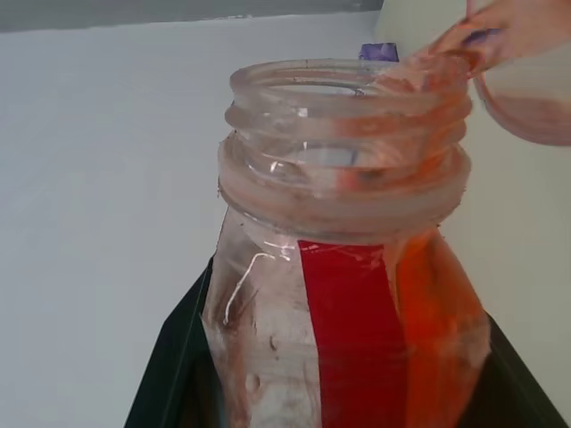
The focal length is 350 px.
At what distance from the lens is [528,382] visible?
65mm

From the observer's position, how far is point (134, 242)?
1.724 ft

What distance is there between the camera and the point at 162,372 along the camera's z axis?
0.061m

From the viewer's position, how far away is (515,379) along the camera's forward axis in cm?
6.5

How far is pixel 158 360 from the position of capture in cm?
6.3

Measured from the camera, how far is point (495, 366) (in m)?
0.069

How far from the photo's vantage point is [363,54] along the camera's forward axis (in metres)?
0.581

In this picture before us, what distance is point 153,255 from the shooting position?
51.2 cm
